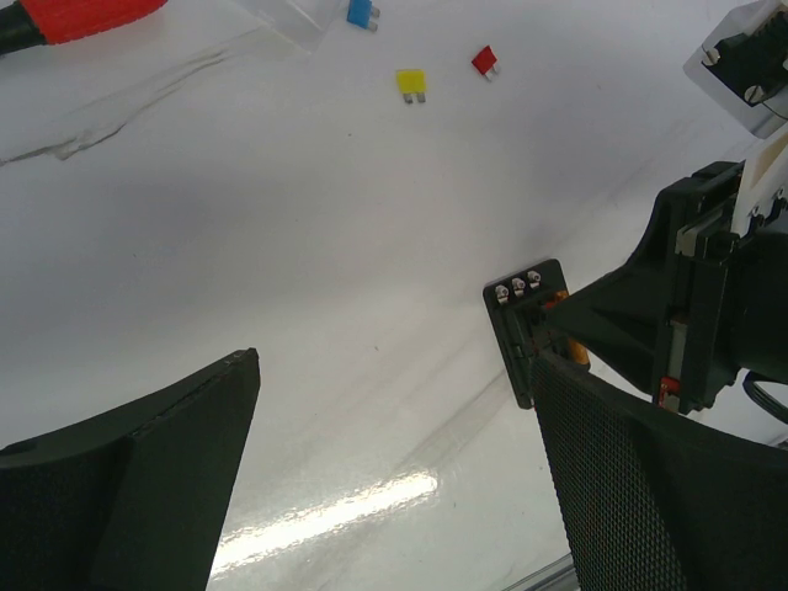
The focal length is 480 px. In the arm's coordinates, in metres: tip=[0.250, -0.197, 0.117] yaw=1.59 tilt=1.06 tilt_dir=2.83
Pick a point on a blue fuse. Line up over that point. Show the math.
Blue fuse: at (357, 19)
Spot straight below the gripper: (275, 350)
Offset right in the image ≈ 0.043 m
Offset up in the image ≈ 0.191 m
Image right, in the arm's axes = (cos(yaw), sin(yaw)) = (cos(1.59), sin(1.59)) = (-0.019, 1.000)
Image up, in the arm's axes = (-sin(yaw), cos(yaw)) = (-1.000, -0.019)
Move = offset right · image right + offset up · image up = 0.043 · (-0.019, 1.000) + 0.191 · (-1.000, -0.019) = (-0.192, 0.039) m
Target = tip + move = (0.250, -0.197) + (-0.192, 0.039) = (0.058, -0.158) m
Distance to move = √((-0.192)² + 0.039²) = 0.196 m
Already lined up (within 0.02 m)? 0.196 ≥ 0.02, so no
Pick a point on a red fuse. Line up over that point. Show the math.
Red fuse: at (485, 62)
Spot straight below the gripper: (275, 350)
Offset right in the image ≈ 0.137 m
Offset up in the image ≈ 0.190 m
Image right, in the arm's axes = (cos(yaw), sin(yaw)) = (cos(1.59), sin(1.59)) = (-0.019, 1.000)
Image up, in the arm's axes = (-sin(yaw), cos(yaw)) = (-1.000, -0.019)
Move = offset right · image right + offset up · image up = 0.137 · (-0.019, 1.000) + 0.190 · (-1.000, -0.019) = (-0.193, 0.133) m
Target = tip + move = (0.250, -0.197) + (-0.193, 0.133) = (0.057, -0.064) m
Distance to move = √((-0.193)² + 0.133²) = 0.234 m
Already lined up (within 0.02 m)? 0.234 ≥ 0.02, so no
